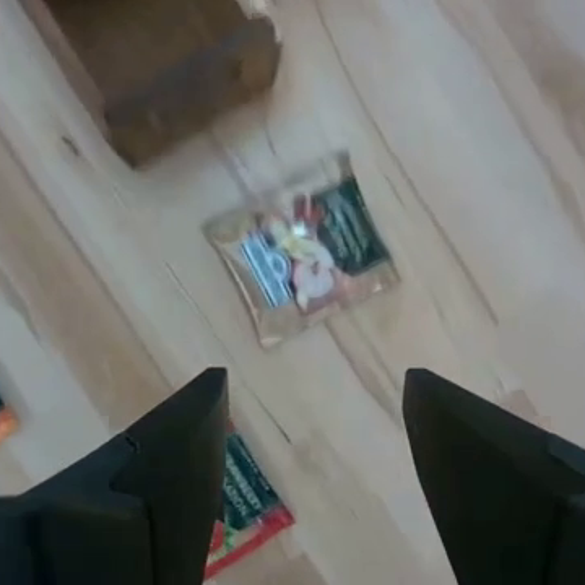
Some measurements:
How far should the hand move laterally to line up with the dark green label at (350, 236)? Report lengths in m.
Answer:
0.029m right.
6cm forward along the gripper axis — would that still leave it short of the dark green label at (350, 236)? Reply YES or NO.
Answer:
YES.
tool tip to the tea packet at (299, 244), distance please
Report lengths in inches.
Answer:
5.9in.
